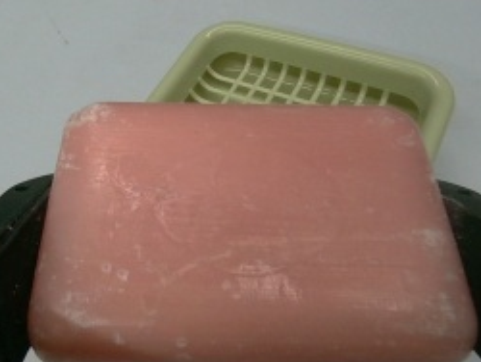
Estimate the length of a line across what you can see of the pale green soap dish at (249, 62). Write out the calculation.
True size: about 12.1 cm
Edges: (180, 58), (452, 112)
Size in the image = sqrt((452 - 180)^2 + (112 - 58)^2) = 277 px
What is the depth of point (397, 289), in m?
0.07
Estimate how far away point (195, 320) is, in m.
0.07
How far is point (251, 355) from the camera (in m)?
0.07
